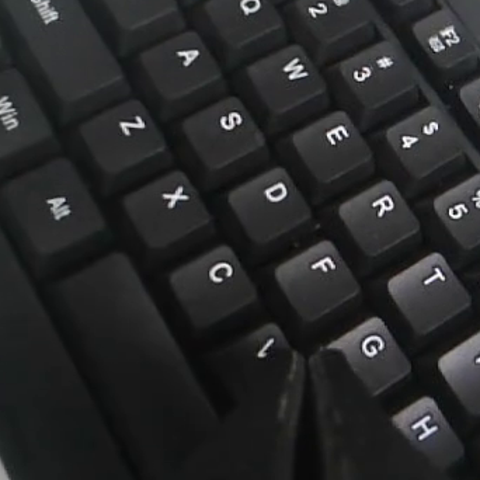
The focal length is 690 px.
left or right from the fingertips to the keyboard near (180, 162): left
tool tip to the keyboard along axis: 4.7 cm
